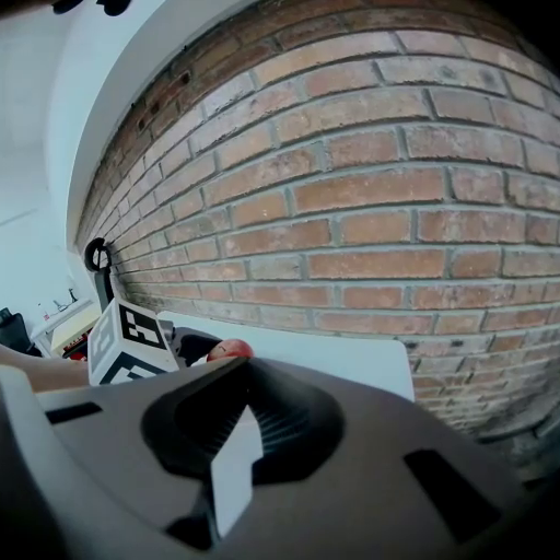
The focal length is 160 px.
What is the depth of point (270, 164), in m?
0.234
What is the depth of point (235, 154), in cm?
24.9
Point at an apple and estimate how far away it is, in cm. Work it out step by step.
Position in the image: (231, 349)
Opposite edges: (210, 351), (251, 347)
Size in the image = sqrt((251 - 210)**2 + (351 - 347)**2) = 41 px
Real size ~ 6.3 cm
Depth = focal length * real size / size in the image = 160 * 6.3 / 41 = 24.6 cm
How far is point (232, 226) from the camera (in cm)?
31.9
